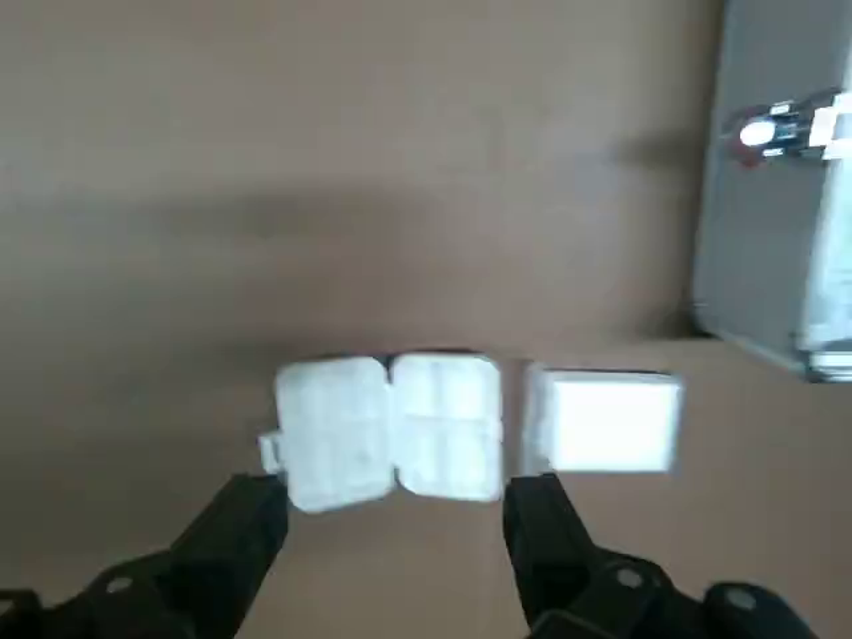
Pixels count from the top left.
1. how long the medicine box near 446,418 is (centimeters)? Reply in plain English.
The estimated length of the medicine box near 446,418 is 16.7cm.
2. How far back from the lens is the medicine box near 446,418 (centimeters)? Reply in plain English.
From the lens, the medicine box near 446,418 is about 37.1cm away.
